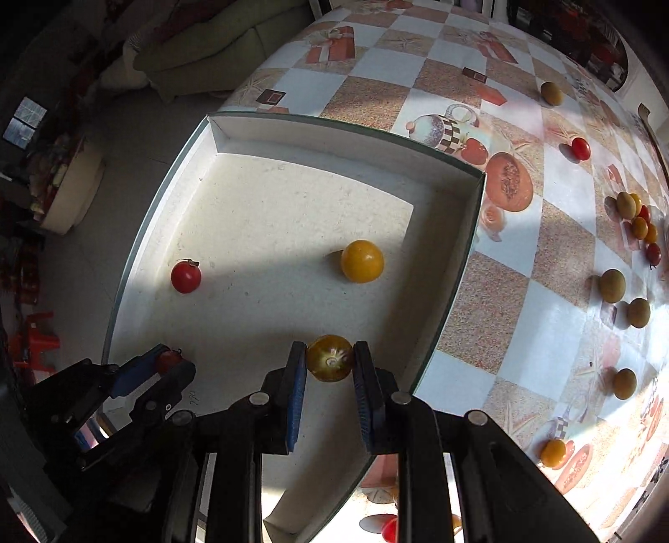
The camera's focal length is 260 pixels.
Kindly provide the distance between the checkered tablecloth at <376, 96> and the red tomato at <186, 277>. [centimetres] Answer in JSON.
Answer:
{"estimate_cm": 20.8}
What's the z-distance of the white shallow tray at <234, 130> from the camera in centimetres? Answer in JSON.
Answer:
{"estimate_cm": 17.5}
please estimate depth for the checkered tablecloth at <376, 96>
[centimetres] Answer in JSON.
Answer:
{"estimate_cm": 17.4}
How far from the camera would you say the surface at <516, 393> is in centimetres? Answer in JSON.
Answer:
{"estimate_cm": 12.0}
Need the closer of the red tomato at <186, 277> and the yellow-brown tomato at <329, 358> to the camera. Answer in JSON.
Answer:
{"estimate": "yellow-brown tomato"}
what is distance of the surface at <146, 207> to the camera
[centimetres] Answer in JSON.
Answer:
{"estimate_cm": 98.9}
